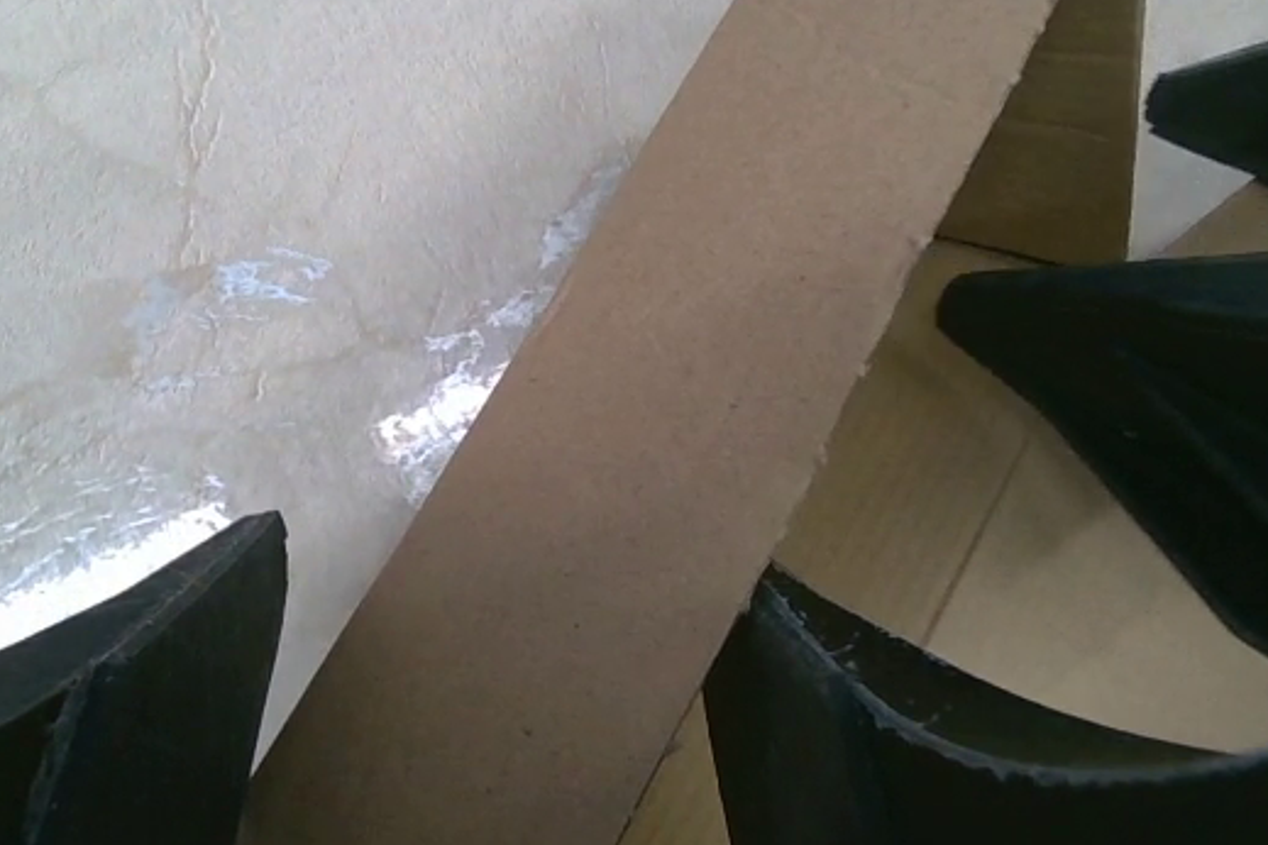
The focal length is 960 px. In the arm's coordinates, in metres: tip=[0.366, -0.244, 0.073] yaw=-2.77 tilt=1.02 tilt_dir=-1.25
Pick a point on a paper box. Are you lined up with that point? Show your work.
Paper box: at (917, 72)
Going straight down, the gripper lands at: (486, 541)
Offset right in the picture ≈ 0.056 m
Offset up in the picture ≈ 0.062 m
Picture right, in the arm's axes = (cos(yaw), sin(yaw)) = (cos(-2.77), sin(-2.77)) = (-0.932, -0.363)
Picture up, in the arm's axes = (-sin(yaw), cos(yaw)) = (0.363, -0.932)
Move = offset right · picture right + offset up · picture up = 0.056 · (-0.932, -0.363) + 0.062 · (0.363, -0.932) = (-0.030, -0.078) m
Goal = tip + move = (0.366, -0.244) + (-0.030, -0.078) = (0.336, -0.322) m
Length of the move = √((-0.030)² + (-0.078)²) = 0.084 m
Lined up (within 0.02 m)? 0.084 ≥ 0.02, so no
